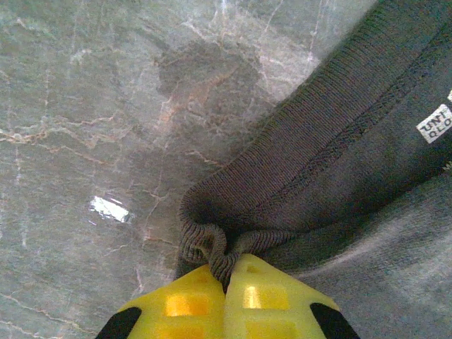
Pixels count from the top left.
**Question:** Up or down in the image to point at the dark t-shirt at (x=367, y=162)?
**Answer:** up

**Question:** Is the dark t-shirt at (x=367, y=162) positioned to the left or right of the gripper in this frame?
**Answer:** right

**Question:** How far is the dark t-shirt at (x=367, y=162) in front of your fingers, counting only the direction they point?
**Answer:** 0.009 metres

